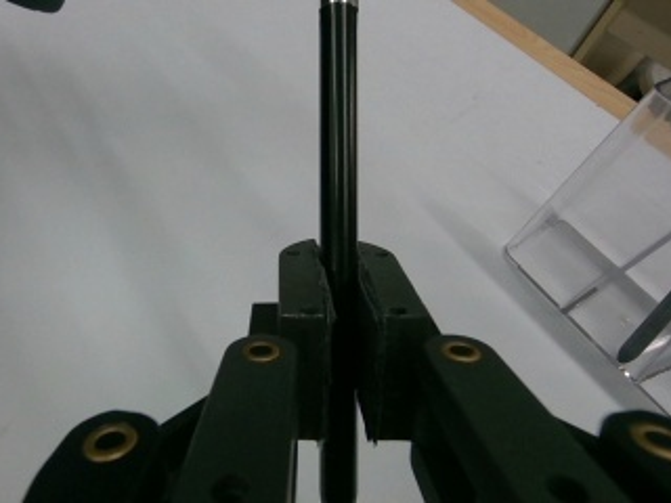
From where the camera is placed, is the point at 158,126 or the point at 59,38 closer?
the point at 158,126

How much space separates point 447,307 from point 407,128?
0.423ft

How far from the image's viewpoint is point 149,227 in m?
0.202

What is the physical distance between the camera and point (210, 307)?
187 mm

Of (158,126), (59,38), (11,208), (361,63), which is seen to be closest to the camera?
(11,208)

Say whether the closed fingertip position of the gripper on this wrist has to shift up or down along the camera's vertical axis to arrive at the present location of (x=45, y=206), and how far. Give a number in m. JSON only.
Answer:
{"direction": "up", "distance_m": 0.027}

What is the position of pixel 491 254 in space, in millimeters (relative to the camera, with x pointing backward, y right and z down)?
(-248, 81, 2)

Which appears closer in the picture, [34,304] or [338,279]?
[338,279]

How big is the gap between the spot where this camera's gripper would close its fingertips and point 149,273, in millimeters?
109

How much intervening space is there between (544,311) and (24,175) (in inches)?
10.19

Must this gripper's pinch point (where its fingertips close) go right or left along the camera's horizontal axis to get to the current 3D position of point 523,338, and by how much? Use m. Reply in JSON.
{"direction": "right", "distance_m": 0.089}

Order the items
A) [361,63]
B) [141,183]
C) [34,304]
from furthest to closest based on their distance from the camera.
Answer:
[361,63] > [141,183] > [34,304]

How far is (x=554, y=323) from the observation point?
0.231 metres

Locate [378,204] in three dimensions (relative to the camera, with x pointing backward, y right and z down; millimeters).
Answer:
(-249, 22, -25)

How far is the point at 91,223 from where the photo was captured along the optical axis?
19.5cm

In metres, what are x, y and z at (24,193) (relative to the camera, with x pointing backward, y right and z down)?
(-0.195, -0.142, -0.026)

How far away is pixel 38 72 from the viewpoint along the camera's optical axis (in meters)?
0.242

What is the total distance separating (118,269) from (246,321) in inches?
2.33

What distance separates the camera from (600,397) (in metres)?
0.213

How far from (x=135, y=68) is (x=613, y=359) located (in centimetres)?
30.1

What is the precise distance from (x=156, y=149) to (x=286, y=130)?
0.076 metres

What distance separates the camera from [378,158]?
272mm

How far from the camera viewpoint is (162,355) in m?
0.170

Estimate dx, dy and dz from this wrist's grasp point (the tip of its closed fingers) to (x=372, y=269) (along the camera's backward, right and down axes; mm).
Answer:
(30, 8, -3)

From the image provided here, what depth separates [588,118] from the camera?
35.6 cm

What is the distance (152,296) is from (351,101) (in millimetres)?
137

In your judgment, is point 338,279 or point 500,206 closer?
point 338,279
